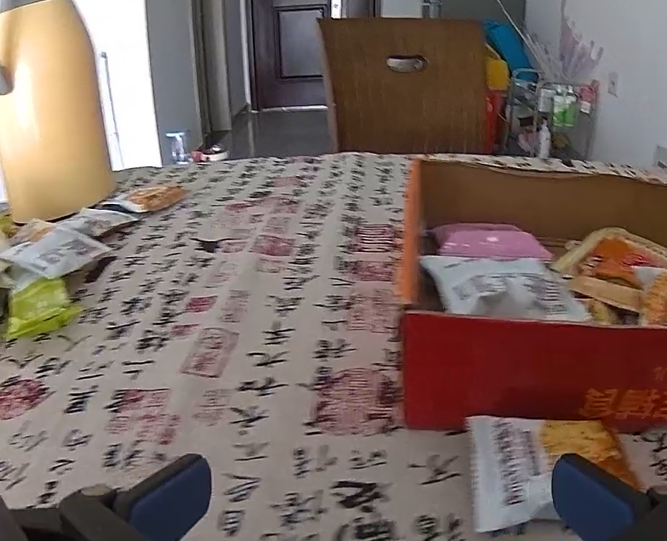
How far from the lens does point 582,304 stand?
10.02 inches

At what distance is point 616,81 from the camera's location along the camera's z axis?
1657 millimetres

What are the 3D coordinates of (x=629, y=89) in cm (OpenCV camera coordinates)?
(99.1, -65.3, 156.7)

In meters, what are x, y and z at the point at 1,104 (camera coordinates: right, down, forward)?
(-0.355, -0.185, 0.473)

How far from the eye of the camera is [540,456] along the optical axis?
19.8cm

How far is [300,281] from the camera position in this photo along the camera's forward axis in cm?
38.4

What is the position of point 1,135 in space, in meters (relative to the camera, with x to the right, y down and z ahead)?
(-0.366, -0.156, 0.494)

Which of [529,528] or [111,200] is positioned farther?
[111,200]

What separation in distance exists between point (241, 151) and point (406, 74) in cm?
244.1

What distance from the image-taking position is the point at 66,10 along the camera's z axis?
18.91 inches

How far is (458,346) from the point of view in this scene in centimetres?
21.8

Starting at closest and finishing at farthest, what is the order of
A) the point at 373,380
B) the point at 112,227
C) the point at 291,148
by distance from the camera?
the point at 373,380, the point at 112,227, the point at 291,148

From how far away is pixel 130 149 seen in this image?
263.0 centimetres

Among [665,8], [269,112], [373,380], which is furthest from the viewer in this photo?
[269,112]

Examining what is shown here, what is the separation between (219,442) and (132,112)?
265.0 centimetres

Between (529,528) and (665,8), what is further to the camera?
(665,8)

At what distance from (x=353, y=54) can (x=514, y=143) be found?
1.248 meters

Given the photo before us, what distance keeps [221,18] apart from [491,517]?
3988 millimetres

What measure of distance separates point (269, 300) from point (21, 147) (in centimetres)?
36.1

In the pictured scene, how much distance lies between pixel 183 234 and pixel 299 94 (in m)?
4.271

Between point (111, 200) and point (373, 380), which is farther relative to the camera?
point (111, 200)

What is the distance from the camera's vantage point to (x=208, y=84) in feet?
11.756

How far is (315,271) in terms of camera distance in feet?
1.295
